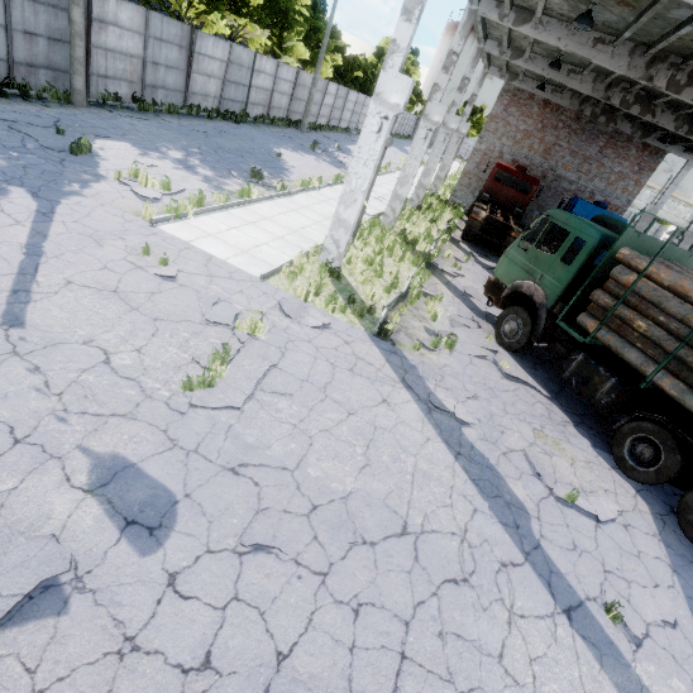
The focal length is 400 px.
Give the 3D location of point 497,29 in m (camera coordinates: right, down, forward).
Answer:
(6.18, -12.87, 16.86)

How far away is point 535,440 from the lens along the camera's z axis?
8079mm

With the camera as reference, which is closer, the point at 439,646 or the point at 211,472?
the point at 439,646

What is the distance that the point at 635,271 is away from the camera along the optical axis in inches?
324

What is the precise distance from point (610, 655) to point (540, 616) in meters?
0.92

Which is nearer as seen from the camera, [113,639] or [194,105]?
[113,639]

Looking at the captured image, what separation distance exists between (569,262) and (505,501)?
6.70 metres

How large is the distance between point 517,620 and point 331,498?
105 inches

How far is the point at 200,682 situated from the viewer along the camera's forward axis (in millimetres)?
3331

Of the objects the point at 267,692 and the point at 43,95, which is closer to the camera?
the point at 267,692

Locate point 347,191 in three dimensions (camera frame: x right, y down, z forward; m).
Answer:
(0.03, -3.98, 10.63)

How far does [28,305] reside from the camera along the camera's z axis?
20.8 ft

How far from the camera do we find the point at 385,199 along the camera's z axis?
73.2ft

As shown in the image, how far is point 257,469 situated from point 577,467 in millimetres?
6255

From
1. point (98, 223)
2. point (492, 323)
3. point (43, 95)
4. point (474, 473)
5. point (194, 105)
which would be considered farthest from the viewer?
point (194, 105)

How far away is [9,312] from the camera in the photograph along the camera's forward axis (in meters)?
6.07

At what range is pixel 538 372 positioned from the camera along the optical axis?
10.9 m

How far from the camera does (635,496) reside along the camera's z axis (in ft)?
25.2

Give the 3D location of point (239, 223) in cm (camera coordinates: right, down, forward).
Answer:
(-313, -360, 1212)

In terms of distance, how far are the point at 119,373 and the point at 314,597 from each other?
401 centimetres

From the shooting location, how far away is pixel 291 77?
30789 millimetres

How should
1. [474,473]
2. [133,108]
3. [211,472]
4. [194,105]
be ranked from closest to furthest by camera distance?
[211,472]
[474,473]
[133,108]
[194,105]

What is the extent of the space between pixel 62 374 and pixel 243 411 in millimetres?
2392
